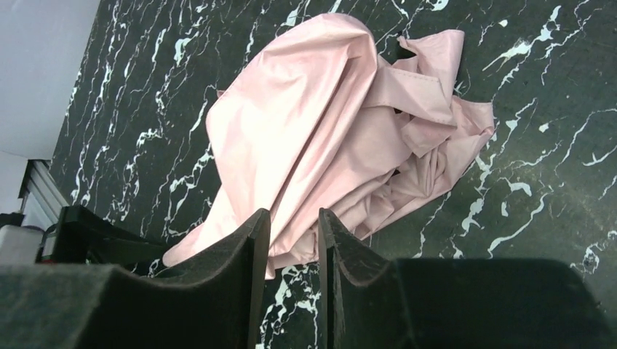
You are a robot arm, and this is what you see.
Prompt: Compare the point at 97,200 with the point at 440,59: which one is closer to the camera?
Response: point at 440,59

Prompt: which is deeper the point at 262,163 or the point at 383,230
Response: point at 383,230

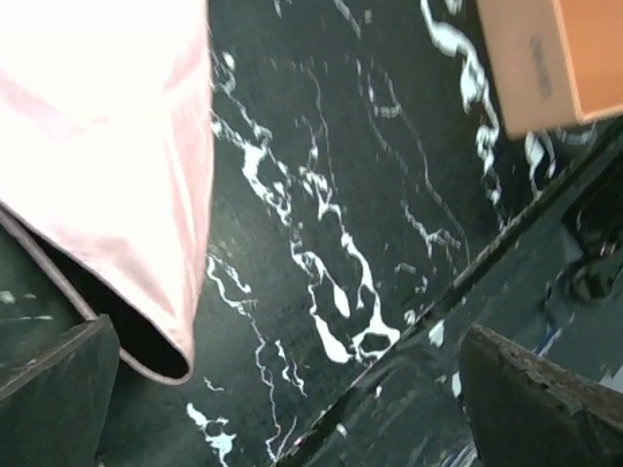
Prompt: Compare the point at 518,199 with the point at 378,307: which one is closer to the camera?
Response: point at 378,307

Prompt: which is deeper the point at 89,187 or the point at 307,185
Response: point at 307,185

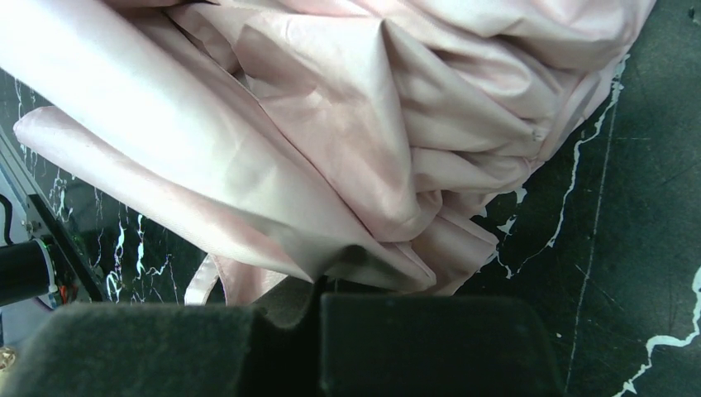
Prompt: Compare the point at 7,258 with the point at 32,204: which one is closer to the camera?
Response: point at 7,258

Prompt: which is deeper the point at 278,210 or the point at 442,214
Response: point at 442,214

